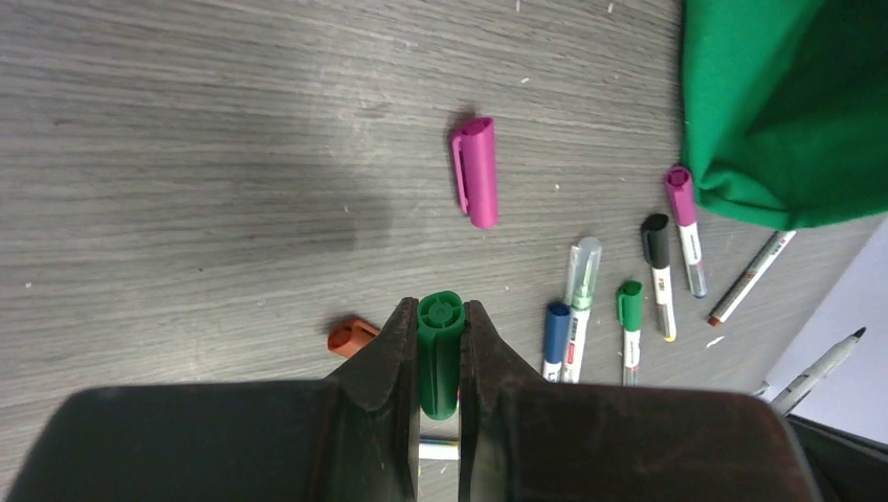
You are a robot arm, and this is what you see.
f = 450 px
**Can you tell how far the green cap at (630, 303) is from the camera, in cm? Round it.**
27 centimeters

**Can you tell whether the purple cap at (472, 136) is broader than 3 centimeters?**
no

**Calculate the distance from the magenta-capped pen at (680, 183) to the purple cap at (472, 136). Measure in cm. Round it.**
14 centimeters

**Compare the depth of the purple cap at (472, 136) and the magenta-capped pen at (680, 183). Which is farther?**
the magenta-capped pen

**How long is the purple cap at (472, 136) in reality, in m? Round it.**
0.04 meters

